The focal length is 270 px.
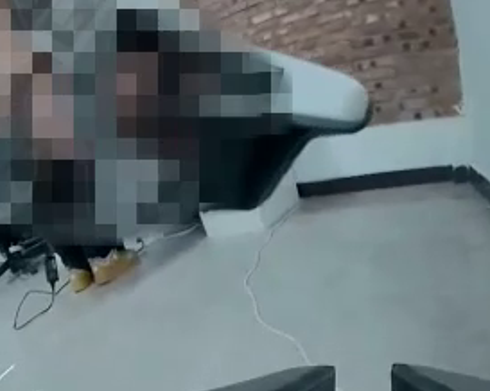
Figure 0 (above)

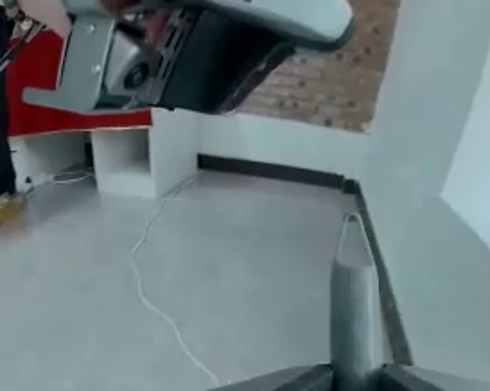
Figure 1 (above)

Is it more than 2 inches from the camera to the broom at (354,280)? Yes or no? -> Yes
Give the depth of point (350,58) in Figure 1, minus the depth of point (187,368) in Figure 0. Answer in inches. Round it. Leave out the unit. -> 33
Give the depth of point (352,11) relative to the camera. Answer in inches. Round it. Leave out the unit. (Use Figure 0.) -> 48
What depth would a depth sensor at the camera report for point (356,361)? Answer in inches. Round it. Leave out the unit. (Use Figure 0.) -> 14
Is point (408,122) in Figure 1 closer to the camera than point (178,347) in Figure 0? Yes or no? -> No
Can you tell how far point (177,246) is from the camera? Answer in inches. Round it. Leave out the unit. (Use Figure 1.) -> 38
